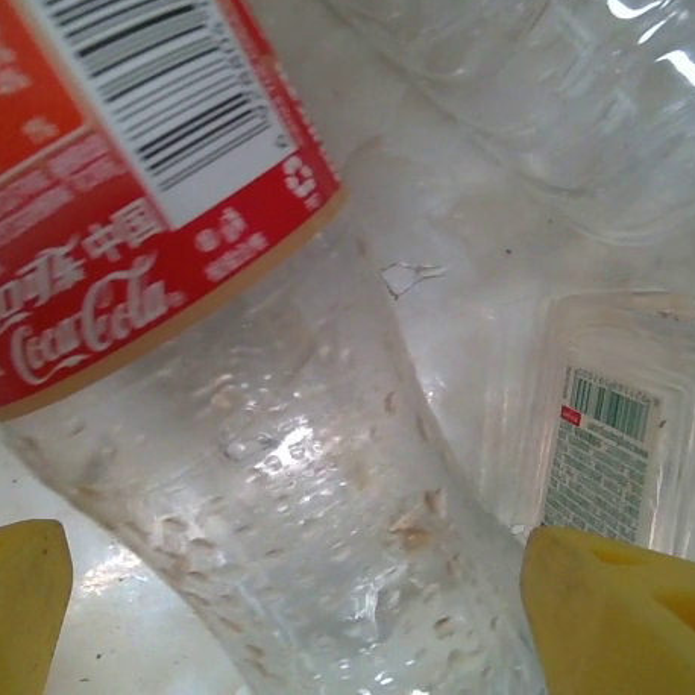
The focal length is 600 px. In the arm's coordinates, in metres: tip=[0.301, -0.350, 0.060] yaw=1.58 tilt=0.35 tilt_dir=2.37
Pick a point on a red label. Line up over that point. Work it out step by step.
Red label: at (56, 175)
Going straight down, the gripper lands at: (248, 450)
Offset right in the image ≈ -0.029 m
Offset up in the image ≈ 0.056 m
Image right, in the arm's axes = (cos(yaw), sin(yaw)) = (cos(1.58), sin(1.58)) = (-0.009, 1.000)
Image up, in the arm's axes = (-sin(yaw), cos(yaw)) = (-1.000, -0.009)
Move = offset right * image right + offset up * image up = -0.029 * (-0.009, 1.000) + 0.056 * (-1.000, -0.009) = (-0.056, -0.030) m
New position = tip + move = (0.301, -0.350) + (-0.056, -0.030) = (0.245, -0.380) m
Length of the move = sqrt((-0.056)^2 + (-0.030)^2) = 0.064 m
Lined up to begin with (within 0.02 m)? 0.064 >= 0.02, so no
